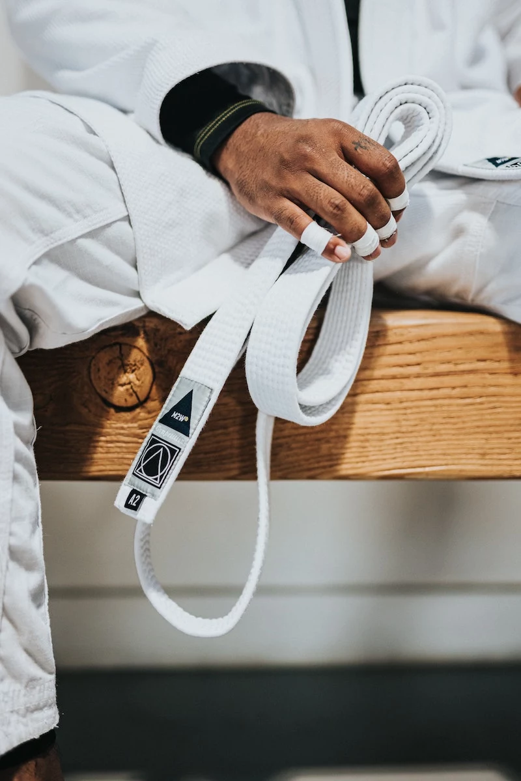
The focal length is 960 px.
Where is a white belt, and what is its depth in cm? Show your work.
Position in the image: (279, 346)
Endpoints: (143, 589), (428, 81)
Apparent size = sqrt((428 - 143)^2 + (589 - 81)^2) = 582 px
Physical size ≈ 55.0 cm
Distance = focal length * physical size / apparent size = 960 * 55.0 / 582 = 90.7 cm
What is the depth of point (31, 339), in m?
0.898
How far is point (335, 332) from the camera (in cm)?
95.7
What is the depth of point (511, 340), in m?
0.989
